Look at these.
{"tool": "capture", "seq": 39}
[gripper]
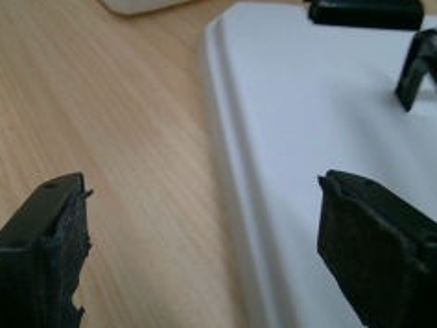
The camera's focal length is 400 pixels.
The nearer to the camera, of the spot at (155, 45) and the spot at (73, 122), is the spot at (73, 122).
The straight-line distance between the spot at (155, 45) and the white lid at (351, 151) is 11.6 cm.
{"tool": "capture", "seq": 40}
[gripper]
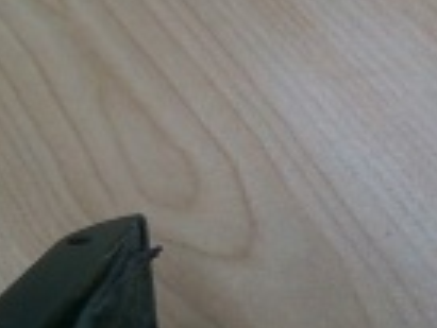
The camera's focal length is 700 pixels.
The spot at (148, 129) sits 12.7 cm from the camera.
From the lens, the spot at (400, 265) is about 10.5 cm away.
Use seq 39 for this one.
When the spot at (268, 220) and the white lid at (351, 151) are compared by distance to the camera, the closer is the spot at (268, 220).
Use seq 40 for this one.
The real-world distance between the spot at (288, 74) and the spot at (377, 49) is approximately 1.8 cm.
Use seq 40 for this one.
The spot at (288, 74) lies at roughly 12.9 cm from the camera.
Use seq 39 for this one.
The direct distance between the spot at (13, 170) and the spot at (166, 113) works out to 7.6 cm.
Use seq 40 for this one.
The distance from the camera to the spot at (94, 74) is 13.6 cm.
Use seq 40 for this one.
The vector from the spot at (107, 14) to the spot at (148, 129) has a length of 3.0 cm.
